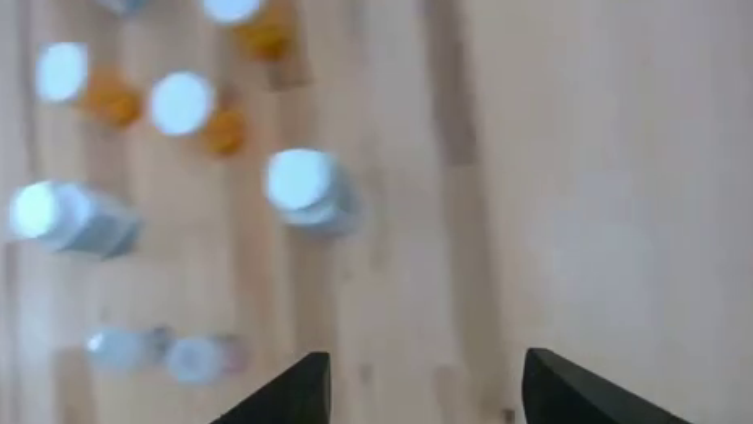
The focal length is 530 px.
<question>Bucketing x into two bins where bin 0 is the left half, which does the white cap at (60, 72) fall in, column 0 or column 1?
1) column 1 2) column 0</question>
<answer>2</answer>
<question>If this photo were flipped top-to-bottom, on which side of centre would the white cap at (60, 72) be: right or left?
1) left 2) right</question>
<answer>1</answer>
